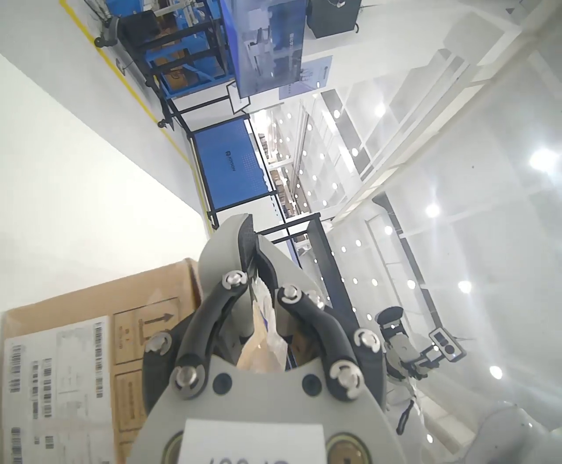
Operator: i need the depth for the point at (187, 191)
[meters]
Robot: Close to 2.822 m.
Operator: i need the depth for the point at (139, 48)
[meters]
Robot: Close to 1.860 m.
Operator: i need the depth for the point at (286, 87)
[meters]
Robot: Close to 3.321 m.
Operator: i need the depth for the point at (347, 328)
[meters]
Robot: Close to 0.078 m.
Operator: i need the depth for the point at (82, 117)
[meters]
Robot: Close to 1.172 m.
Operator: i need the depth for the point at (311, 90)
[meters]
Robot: Close to 3.571 m.
